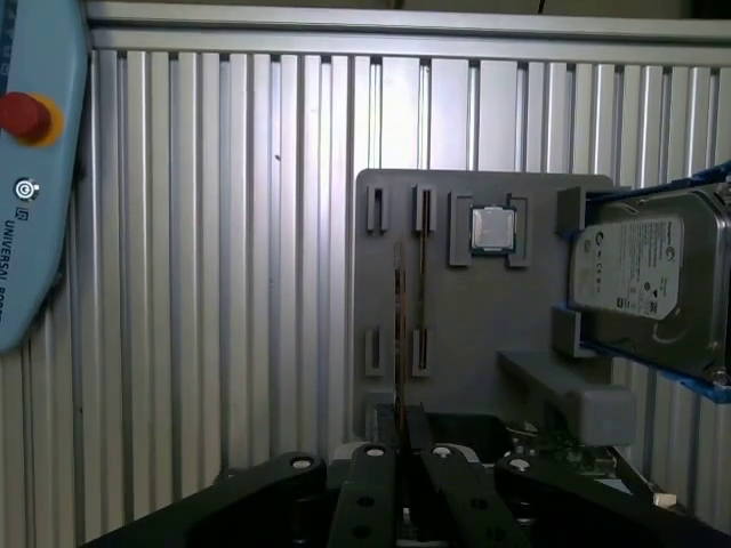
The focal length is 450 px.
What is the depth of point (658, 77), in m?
0.36
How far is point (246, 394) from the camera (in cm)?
36.6
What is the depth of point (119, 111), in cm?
35.1
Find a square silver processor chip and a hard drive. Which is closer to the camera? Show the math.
Square silver processor chip: pixel (493, 223), depth ≈ 34.5 cm
Hard drive: pixel (651, 259), depth ≈ 26.2 cm
Depths: 26.2 < 34.5
Closer: hard drive
